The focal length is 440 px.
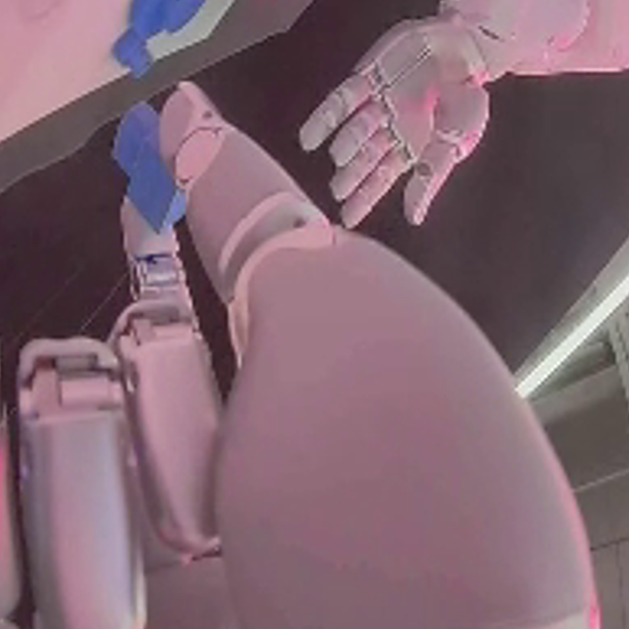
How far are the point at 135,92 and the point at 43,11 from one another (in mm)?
209

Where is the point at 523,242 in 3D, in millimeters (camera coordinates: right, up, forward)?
(617, 163, 1223)

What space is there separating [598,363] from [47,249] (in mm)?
3232

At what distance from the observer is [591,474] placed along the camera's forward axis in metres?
2.567

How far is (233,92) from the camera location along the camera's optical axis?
0.910 metres

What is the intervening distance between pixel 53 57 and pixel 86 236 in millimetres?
658

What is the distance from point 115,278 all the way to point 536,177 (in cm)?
109.9

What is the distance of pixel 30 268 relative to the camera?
0.670 meters

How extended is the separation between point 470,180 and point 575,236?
0.415m

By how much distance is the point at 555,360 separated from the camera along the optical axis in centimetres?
252.1

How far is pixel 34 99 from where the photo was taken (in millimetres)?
198

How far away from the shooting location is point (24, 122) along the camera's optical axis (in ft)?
0.680

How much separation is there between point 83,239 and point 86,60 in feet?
2.044

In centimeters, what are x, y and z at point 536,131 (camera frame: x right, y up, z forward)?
(61.0, 38.7, 108.6)

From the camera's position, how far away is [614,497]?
2411 millimetres

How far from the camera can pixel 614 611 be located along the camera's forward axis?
2.195m

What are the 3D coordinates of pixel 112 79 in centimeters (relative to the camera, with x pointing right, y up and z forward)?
(-14.3, 13.5, 27.6)

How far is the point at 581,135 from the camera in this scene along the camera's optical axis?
1.103m
